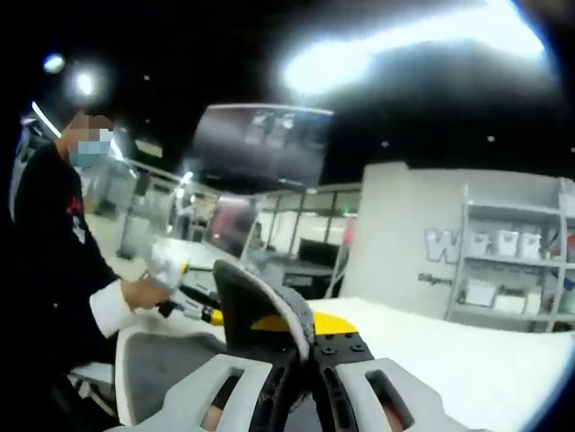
Could you estimate how far the point at <349, 87> is from the camera?
Answer:
about 1.82 metres
Distance of the point at <349, 256> relative to the point at <384, 244>?
Answer:
about 0.61 metres
The point at <384, 244> is how far from the camera?
Answer:
about 2.67 metres
What's the as-the-crow-flies distance from the point at <383, 170> to the point at <454, 249>?
Answer:
about 1.72 metres
how far apart the point at <395, 147> and the point at <349, 87>
Answer:
about 1.19 metres
which of the point at <349, 88> and the point at <349, 256> does the camera see from farther away
Answer:
the point at <349, 256>
Please tell me whether the point at <395, 147> or the point at <383, 170> is farther from the camera.
Answer:
the point at <383, 170>
Tell me the distance from the viewpoint to the point at <454, 249>.
Answer:
about 1.92 metres
